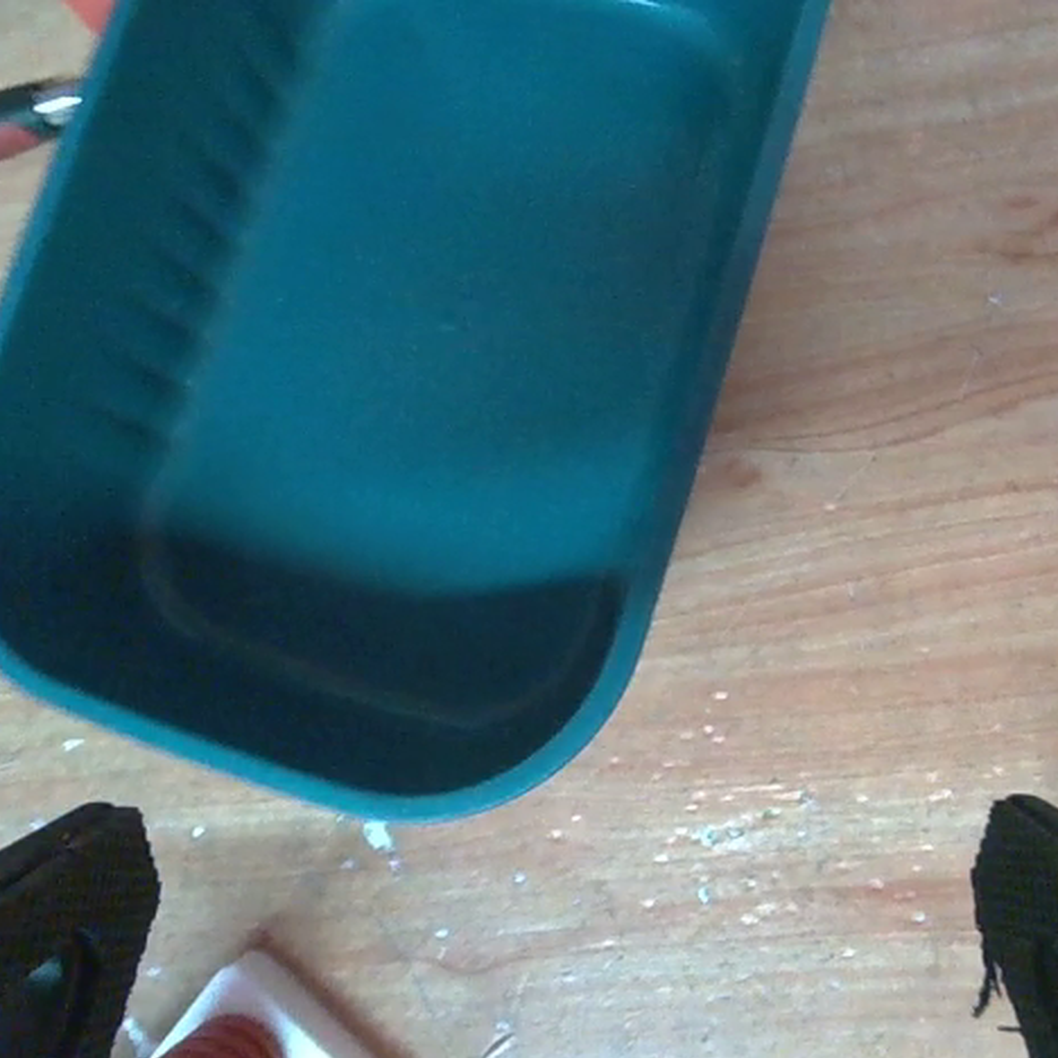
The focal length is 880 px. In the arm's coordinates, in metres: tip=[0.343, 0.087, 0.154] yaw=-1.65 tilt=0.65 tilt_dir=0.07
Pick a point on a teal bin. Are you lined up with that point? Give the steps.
Teal bin: at (340, 401)
Where the gripper would land, going straight down: (631, 752)
Error right in the picture ≈ -0.081 m
Error up in the picture ≈ 0.098 m
Picture right, in the arm's axes = (cos(yaw), sin(yaw)) = (cos(-1.65), sin(-1.65)) = (-0.079, -0.997)
Picture up, in the arm's axes = (-sin(yaw), cos(yaw)) = (0.997, -0.079)
Move = error right × picture right + error up × picture up = -0.081 × (-0.079, -0.997) + 0.098 × (0.997, -0.079) = (0.104, 0.073) m
New position = tip + move = (0.343, 0.087) + (0.104, 0.073) = (0.447, 0.160) m
Length of the move = √(0.104² + 0.073²) = 0.127 m
Lined up (within 0.02 m)? 0.127 ≥ 0.02, so no
